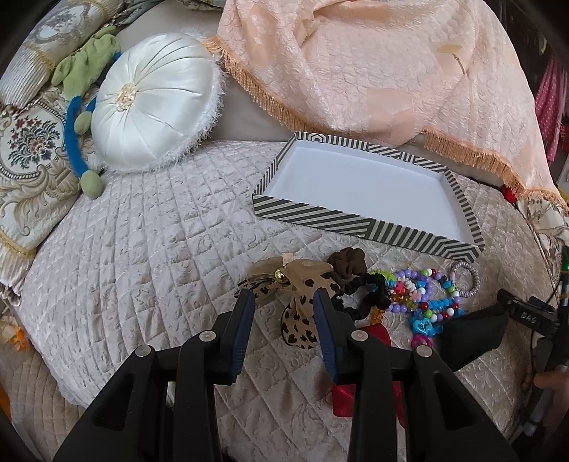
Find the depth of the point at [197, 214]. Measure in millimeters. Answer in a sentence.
Measured from the camera, the point at [197, 214] is 300 millimeters away.
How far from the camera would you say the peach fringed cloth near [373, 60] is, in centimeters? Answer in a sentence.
In camera coordinates, the peach fringed cloth near [373, 60] has a depth of 31.9 centimeters.
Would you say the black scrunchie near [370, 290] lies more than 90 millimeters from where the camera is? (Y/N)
Y
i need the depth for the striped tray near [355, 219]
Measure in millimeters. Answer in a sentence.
From the viewpoint of this photo, the striped tray near [355, 219] is 241 millimeters away.
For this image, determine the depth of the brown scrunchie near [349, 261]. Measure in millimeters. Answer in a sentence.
From the lens, the brown scrunchie near [349, 261] is about 205 millimeters away.
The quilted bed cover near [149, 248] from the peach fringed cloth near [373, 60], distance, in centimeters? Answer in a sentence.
A string stretched from the quilted bed cover near [149, 248] to the peach fringed cloth near [373, 60] would measure 54.4 centimeters.
